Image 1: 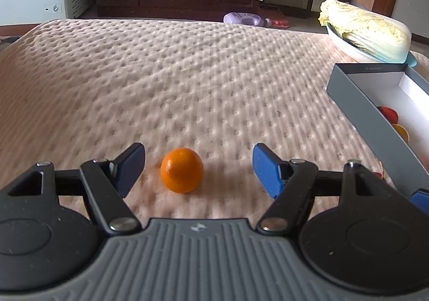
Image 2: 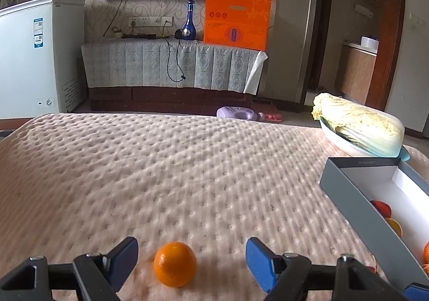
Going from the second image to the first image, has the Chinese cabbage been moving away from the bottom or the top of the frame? the bottom
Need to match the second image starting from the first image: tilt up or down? up
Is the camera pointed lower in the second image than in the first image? no
